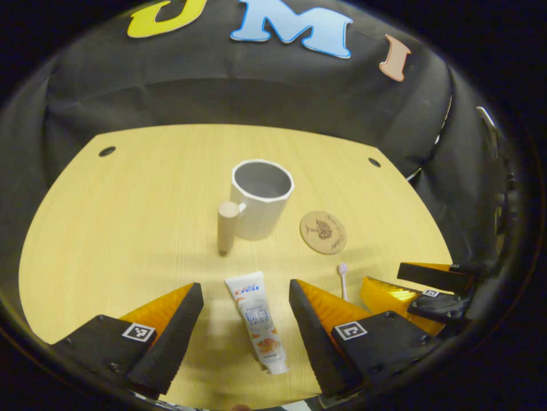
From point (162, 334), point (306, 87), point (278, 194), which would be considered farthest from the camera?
point (306, 87)

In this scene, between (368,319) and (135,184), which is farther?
(135,184)

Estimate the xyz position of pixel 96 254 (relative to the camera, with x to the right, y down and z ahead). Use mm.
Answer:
(-272, 89, 168)

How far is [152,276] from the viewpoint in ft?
0.609

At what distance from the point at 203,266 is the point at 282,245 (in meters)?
0.131

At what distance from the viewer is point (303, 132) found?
2.102 ft

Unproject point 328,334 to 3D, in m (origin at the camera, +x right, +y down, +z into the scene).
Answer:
(0.032, 0.074, 0.068)

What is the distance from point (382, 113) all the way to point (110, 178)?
0.946 metres

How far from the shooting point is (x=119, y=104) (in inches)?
14.35

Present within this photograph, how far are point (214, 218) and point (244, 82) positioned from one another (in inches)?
18.99

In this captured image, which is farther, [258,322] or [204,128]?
[204,128]

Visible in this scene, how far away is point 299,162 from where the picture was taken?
48.8 centimetres

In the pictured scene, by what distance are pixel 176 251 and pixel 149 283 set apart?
6.9 cm

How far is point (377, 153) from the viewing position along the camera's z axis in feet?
2.387

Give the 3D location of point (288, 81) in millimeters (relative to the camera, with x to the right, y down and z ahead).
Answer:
(65, -444, 449)

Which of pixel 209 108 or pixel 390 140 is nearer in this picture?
pixel 209 108

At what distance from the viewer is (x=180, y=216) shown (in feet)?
0.890

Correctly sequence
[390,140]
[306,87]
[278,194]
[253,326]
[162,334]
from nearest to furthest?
[162,334] → [253,326] → [278,194] → [306,87] → [390,140]

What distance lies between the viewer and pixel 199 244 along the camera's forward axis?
24.7cm

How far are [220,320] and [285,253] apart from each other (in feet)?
0.498

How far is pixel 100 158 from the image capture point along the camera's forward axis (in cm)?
32.7

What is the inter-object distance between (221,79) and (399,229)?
2.317 feet

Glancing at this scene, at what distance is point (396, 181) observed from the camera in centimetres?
58.9
